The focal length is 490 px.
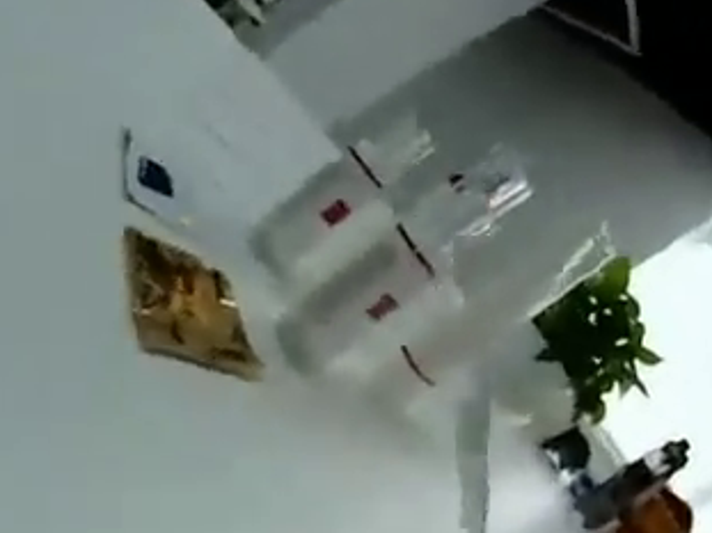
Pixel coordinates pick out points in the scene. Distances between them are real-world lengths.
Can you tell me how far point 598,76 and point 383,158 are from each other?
340.2cm

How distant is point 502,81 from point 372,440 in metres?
3.64

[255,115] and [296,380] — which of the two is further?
[255,115]

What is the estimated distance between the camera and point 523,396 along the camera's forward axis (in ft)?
2.96

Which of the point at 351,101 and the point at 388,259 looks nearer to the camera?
the point at 388,259

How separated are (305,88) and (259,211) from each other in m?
2.53

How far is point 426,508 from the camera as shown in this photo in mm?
293

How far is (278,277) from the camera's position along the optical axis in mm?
348

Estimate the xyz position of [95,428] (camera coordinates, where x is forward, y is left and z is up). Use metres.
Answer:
(0.135, 0.087, -0.045)

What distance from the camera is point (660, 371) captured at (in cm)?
197.9

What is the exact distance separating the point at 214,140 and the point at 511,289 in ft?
0.94

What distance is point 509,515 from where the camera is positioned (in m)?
0.43

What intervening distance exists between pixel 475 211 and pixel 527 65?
3565 mm

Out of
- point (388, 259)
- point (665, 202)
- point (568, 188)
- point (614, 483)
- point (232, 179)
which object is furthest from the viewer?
point (568, 188)

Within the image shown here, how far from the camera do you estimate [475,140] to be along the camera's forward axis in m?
3.25

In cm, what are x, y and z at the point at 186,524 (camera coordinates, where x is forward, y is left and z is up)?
(13.8, 6.1, -8.0)

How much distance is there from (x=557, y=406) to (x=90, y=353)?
37.32 inches

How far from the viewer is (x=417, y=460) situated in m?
0.34

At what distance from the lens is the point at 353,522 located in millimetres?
217

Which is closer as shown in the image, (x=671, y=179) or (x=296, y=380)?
(x=296, y=380)

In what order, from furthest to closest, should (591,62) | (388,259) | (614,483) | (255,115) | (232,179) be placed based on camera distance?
(591,62), (614,483), (255,115), (232,179), (388,259)

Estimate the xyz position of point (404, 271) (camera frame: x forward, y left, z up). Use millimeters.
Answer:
(280, -28, -3)

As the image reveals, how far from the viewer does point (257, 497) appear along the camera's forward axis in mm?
178
